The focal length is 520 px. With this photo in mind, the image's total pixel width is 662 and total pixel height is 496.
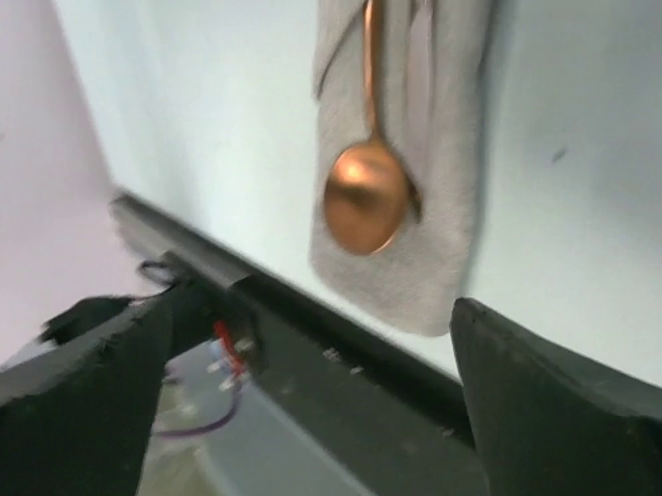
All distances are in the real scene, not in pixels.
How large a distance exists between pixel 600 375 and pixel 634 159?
9.7cm

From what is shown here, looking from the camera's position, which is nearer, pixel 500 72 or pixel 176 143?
pixel 500 72

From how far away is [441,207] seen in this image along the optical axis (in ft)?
0.692

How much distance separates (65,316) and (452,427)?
1.155 feet

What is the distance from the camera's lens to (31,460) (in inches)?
2.98

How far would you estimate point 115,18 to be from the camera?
0.465 m

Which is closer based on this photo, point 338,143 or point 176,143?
point 338,143

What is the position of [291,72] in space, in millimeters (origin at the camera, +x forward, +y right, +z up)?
(282, -22, 95)

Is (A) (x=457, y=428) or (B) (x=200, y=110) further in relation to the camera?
(B) (x=200, y=110)

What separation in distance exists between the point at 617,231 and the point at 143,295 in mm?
762

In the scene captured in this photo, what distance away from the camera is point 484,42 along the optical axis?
0.170 m

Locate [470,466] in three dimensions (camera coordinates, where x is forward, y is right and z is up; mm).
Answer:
(287, 77, -120)

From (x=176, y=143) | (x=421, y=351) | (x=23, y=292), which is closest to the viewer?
(x=421, y=351)

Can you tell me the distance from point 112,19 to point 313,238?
0.343 m

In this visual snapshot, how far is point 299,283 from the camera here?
0.373 meters

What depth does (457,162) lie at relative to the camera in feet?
0.640

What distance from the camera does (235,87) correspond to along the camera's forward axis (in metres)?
0.338

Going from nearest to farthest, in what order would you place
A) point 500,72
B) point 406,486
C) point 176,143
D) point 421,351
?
point 500,72 → point 421,351 → point 406,486 → point 176,143

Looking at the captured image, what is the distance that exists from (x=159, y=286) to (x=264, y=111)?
323mm

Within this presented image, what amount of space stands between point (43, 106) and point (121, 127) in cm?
16.8

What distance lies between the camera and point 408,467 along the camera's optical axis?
340mm

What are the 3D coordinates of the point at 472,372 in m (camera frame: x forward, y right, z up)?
(0.133, 0.036, -0.032)

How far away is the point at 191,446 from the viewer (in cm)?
86.8
